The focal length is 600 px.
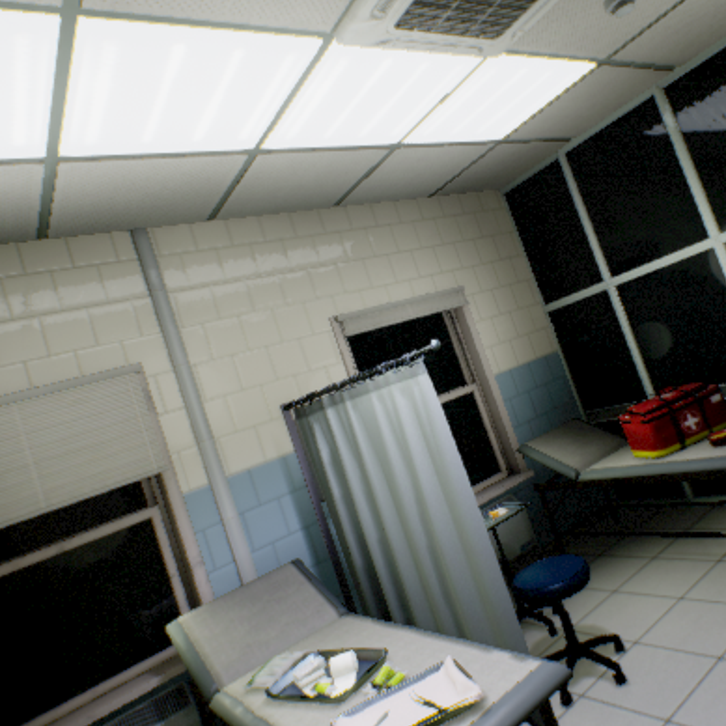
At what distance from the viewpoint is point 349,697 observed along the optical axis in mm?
2365

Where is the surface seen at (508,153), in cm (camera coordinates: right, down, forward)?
(122, -173, 473)

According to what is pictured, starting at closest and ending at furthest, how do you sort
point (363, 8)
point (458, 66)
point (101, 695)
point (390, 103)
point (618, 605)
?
point (363, 8) → point (458, 66) → point (390, 103) → point (101, 695) → point (618, 605)

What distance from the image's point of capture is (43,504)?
343 cm

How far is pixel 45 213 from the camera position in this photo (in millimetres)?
3426

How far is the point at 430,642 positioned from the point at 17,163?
9.13ft

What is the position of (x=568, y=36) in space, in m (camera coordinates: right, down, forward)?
(1.14, -1.81, 3.09)

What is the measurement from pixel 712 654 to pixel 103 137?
3838 millimetres

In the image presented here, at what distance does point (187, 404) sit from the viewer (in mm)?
3884

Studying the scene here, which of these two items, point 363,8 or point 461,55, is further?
point 461,55

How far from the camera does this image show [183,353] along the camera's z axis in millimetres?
3938

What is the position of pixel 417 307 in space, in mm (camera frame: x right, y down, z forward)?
(470, -473, 4865)

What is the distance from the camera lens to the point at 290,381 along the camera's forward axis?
428cm

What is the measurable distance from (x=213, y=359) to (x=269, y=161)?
1340mm

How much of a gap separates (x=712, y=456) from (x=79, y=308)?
3952 millimetres

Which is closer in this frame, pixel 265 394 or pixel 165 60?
pixel 165 60

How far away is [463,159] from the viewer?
4.54 m

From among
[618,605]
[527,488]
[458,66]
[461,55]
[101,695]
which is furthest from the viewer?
[527,488]

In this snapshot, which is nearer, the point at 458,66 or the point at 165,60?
the point at 165,60

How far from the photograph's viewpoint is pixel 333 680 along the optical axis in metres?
2.56

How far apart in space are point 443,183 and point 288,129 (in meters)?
2.08

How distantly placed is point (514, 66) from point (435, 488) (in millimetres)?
2385

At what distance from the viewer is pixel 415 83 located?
10.3ft
